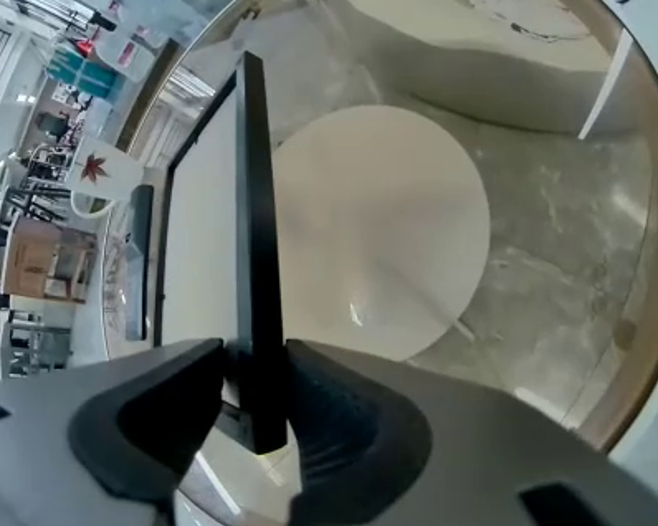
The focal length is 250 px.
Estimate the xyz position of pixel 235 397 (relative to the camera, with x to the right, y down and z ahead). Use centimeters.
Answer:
(-3.7, 5.9, 9.8)

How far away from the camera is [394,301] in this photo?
369mm

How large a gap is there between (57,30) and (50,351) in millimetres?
5734

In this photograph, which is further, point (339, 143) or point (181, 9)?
point (181, 9)

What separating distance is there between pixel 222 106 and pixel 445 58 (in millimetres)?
489

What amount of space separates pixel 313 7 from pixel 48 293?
8.581ft

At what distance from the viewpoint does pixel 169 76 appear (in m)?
0.290

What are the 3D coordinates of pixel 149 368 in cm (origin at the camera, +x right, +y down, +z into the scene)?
(-5.6, 3.7, 6.7)

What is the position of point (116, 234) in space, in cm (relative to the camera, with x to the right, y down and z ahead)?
(-34.5, -3.7, 31.4)

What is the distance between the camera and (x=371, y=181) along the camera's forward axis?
1.306 ft

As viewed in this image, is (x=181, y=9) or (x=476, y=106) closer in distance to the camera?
(x=476, y=106)

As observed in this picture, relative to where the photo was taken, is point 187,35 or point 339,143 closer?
point 339,143

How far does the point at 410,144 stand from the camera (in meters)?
0.370

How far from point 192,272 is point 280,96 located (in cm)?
42.1

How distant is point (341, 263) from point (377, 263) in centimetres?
5.9

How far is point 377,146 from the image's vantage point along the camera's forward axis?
1.297ft

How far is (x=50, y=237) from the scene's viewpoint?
1.169 metres

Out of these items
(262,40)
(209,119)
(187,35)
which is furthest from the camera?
(187,35)

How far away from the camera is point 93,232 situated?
5.302 feet

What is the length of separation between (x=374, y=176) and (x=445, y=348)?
35.5cm

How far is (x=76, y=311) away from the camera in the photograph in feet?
5.456

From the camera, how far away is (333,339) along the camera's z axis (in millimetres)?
404

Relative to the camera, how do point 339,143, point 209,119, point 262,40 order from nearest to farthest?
1. point 209,119
2. point 262,40
3. point 339,143
